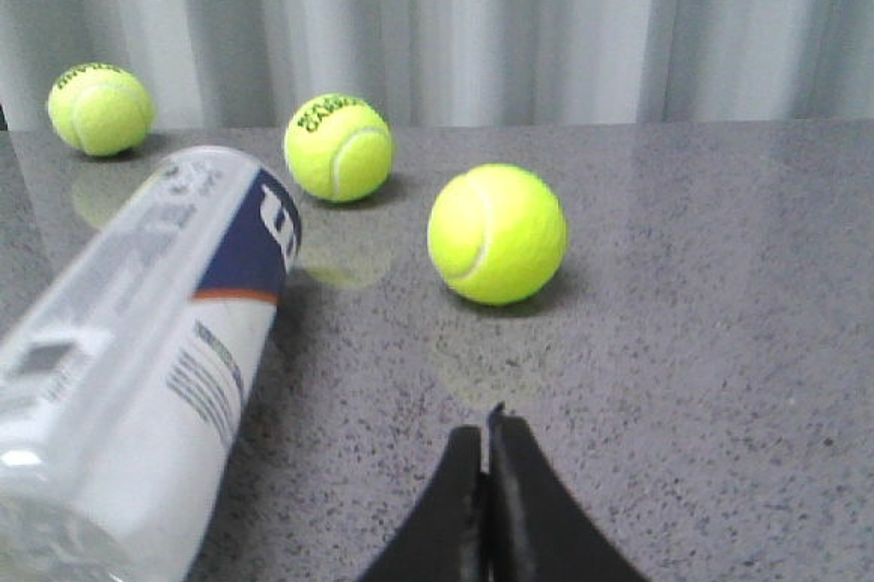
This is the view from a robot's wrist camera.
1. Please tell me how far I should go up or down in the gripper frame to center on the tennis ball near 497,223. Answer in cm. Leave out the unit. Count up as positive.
-2.4
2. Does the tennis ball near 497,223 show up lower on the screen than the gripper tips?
no
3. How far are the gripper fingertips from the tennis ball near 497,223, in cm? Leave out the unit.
22.1
